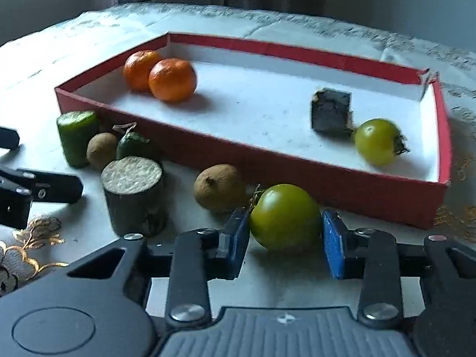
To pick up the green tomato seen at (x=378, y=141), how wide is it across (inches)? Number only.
1.3
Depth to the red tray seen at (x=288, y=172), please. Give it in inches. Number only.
7.2
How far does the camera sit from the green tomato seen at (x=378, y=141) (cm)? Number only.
21.5
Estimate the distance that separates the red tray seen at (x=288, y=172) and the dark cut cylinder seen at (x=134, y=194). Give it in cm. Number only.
8.4
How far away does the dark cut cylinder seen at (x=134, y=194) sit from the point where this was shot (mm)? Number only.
146
